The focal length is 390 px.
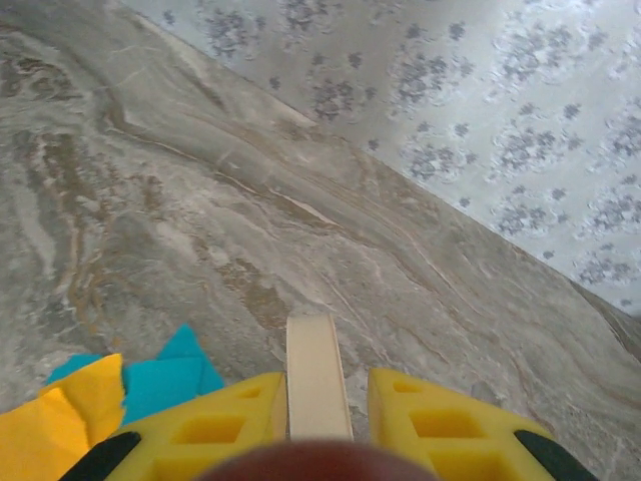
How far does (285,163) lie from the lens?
1.175 feet

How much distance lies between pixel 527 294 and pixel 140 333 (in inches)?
14.36

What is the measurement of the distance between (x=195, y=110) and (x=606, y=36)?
12.79 inches

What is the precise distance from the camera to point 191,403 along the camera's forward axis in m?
0.075

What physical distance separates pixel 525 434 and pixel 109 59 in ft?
1.297

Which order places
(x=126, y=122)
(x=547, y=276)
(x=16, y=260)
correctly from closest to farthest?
(x=16, y=260) → (x=126, y=122) → (x=547, y=276)

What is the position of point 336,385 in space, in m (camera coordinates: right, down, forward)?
(0.004, 0.036, 0.098)

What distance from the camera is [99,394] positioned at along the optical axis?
0.209 metres

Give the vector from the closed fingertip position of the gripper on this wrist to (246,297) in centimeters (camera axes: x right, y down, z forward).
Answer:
(-5.4, 0.4, 18.4)

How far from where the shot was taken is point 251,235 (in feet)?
1.000

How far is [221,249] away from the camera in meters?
0.289

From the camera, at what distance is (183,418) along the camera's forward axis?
7.1 centimetres

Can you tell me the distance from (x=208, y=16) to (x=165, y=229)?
21.5cm

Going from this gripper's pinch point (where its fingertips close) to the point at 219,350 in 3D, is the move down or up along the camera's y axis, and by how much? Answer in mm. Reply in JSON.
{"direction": "down", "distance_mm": 35}

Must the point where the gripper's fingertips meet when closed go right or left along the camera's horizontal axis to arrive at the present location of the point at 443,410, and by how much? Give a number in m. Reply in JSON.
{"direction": "right", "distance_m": 0.021}

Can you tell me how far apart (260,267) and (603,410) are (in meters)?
0.349

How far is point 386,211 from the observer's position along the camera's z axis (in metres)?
0.380

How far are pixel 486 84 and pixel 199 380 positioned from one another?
1.037 feet

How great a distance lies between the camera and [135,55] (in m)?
0.350

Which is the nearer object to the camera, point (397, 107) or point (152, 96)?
point (152, 96)

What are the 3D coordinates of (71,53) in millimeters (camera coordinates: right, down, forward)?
(-208, -156, 322)

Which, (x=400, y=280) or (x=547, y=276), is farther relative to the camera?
(x=547, y=276)

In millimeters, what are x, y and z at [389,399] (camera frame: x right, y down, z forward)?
(13, 31, 76)

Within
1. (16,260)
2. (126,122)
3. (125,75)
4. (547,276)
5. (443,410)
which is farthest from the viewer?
(547,276)

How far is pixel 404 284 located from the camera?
0.343m

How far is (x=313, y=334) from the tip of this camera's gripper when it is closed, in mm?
19

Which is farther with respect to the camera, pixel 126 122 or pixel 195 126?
pixel 195 126
